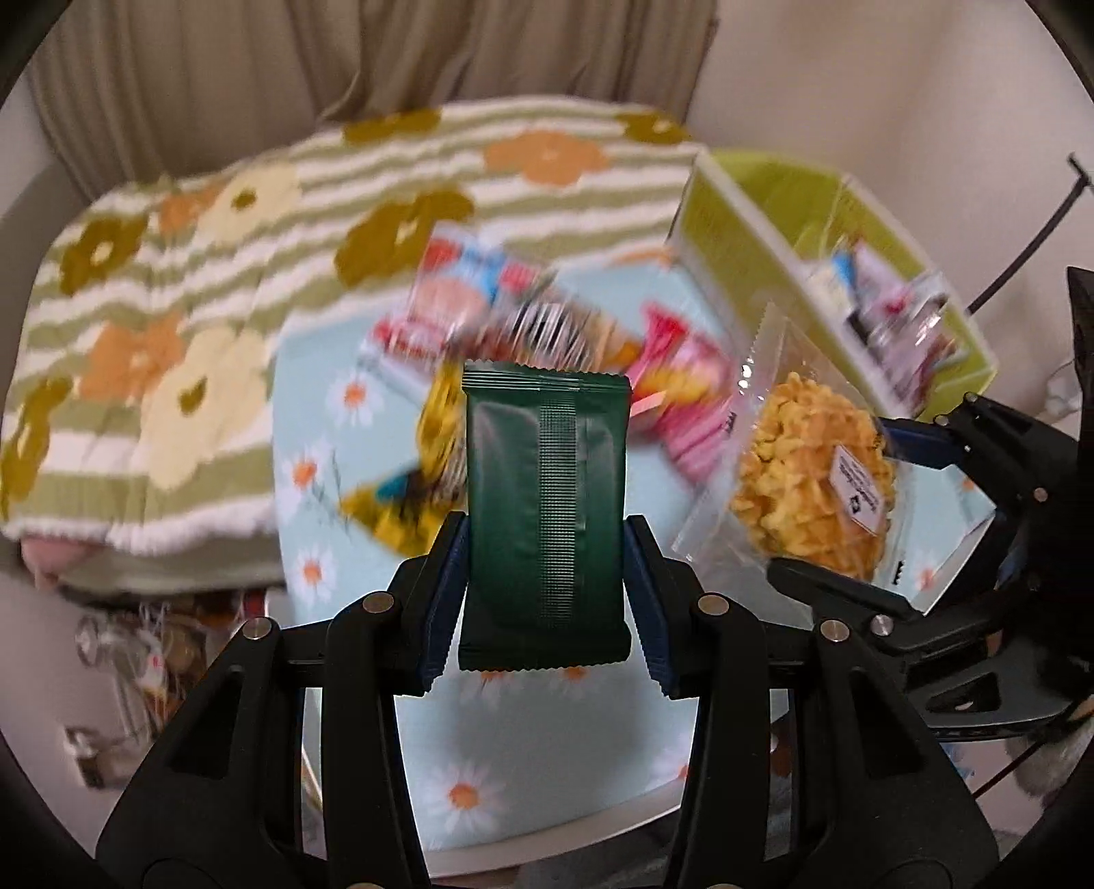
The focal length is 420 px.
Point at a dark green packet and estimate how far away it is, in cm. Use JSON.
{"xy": [545, 433], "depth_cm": 12.2}
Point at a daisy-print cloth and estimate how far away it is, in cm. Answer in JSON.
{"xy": [503, 754], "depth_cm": 19.7}
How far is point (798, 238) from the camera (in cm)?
43.3
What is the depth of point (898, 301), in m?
0.267
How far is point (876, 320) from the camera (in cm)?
28.7
